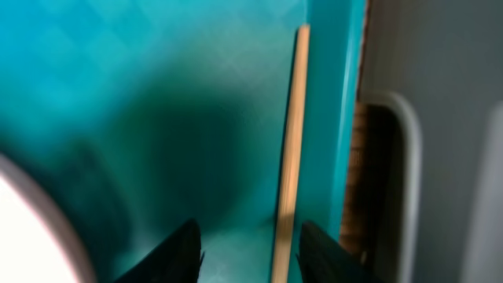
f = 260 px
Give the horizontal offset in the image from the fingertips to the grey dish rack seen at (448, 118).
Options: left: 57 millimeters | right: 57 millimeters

right: 57 millimeters

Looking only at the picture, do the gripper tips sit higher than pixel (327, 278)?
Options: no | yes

yes

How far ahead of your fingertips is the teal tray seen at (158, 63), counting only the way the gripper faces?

26 millimeters

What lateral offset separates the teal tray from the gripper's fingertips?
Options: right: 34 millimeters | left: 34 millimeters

left: 34 millimeters

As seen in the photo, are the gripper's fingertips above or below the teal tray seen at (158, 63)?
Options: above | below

below

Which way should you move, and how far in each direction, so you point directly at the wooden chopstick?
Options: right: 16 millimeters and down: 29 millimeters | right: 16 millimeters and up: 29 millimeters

right: 16 millimeters and up: 29 millimeters

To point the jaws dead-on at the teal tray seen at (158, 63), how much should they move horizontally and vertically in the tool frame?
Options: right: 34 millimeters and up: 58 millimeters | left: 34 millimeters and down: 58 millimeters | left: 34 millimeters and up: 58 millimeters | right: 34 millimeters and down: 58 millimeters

left: 34 millimeters and up: 58 millimeters

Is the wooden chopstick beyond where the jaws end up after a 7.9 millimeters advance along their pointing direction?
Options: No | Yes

Yes

